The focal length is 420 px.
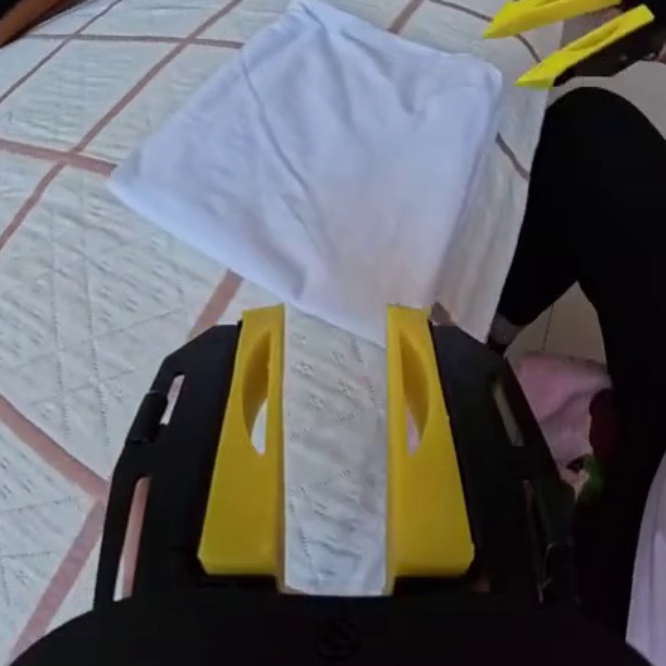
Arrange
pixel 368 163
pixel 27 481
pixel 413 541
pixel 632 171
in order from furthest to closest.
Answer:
pixel 632 171
pixel 368 163
pixel 27 481
pixel 413 541

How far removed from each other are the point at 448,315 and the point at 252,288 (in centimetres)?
12.2

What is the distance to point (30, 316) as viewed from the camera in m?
0.230

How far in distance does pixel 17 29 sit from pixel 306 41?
0.448 m

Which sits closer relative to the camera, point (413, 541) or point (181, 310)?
point (413, 541)

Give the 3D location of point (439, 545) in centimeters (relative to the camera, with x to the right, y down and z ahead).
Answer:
(1.8, 3.6, 6.5)

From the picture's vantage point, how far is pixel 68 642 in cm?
4.3

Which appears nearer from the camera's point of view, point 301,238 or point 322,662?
point 322,662

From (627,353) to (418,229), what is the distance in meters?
0.260

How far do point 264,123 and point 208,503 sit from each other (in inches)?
10.55

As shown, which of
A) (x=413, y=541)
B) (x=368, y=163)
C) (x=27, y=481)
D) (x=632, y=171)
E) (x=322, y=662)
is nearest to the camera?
(x=322, y=662)

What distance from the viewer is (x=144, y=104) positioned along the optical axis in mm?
304

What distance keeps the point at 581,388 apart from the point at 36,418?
1.672ft

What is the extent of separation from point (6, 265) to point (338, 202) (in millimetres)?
240

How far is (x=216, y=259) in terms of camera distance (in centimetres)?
24.1

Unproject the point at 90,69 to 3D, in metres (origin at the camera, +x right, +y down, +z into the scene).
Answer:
(-0.248, -0.268, 0.334)

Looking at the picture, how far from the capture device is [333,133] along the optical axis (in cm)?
26.7

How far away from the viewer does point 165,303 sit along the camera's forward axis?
9.21 inches

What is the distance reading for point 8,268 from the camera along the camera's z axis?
0.243 metres

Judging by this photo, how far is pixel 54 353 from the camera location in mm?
221

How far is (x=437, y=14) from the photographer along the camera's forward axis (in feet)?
1.168

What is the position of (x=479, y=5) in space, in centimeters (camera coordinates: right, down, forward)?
(16.8, -36.6, 36.8)
